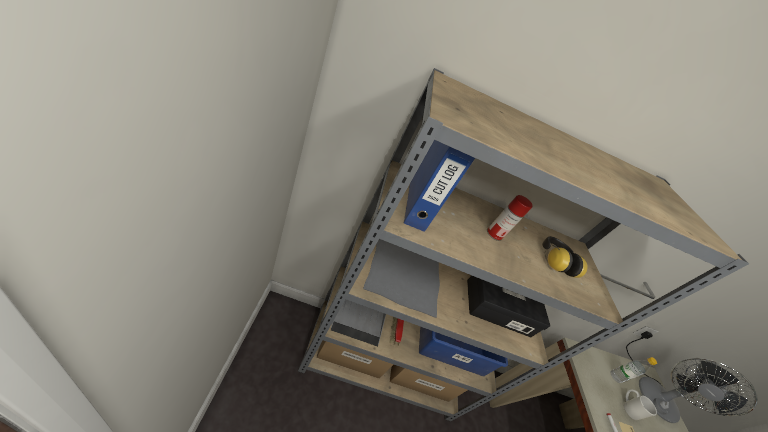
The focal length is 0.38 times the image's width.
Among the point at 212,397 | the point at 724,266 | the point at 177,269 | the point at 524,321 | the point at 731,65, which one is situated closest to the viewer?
the point at 177,269

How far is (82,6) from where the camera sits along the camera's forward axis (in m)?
0.25

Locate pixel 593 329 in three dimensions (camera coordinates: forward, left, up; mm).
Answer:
(1771, -1192, -646)

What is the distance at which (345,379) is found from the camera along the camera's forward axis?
5.581ft

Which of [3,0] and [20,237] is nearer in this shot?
[3,0]

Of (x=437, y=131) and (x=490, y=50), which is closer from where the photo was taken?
(x=437, y=131)

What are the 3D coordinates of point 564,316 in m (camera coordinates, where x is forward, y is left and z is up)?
(1.738, -1.008, -0.561)

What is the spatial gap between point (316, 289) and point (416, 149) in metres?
1.42

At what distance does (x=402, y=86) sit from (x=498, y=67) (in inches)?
12.50

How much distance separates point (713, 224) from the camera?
48.89 inches

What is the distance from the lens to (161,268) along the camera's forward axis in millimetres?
549

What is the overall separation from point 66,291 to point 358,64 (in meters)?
0.97

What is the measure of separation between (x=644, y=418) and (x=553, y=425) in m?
0.75

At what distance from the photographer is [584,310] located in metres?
1.05

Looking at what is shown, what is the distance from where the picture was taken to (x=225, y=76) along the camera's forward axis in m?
0.50

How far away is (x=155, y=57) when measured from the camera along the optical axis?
13.70 inches

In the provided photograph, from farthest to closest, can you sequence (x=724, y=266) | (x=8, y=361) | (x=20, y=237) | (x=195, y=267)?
(x=724, y=266) > (x=195, y=267) > (x=8, y=361) > (x=20, y=237)

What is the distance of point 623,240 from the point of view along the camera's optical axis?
4.449 ft

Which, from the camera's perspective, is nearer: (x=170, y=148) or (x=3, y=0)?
(x=3, y=0)

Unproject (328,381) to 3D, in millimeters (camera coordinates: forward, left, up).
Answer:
(1751, 312, -931)

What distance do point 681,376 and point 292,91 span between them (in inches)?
81.18

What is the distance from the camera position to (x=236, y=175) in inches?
28.23

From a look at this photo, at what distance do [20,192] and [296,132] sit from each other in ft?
2.90
